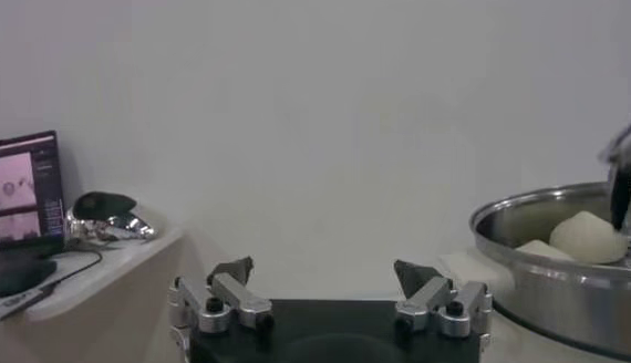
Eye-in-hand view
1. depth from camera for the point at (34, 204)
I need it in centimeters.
77.7
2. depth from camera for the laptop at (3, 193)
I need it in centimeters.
78.8
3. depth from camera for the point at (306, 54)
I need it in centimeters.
70.9
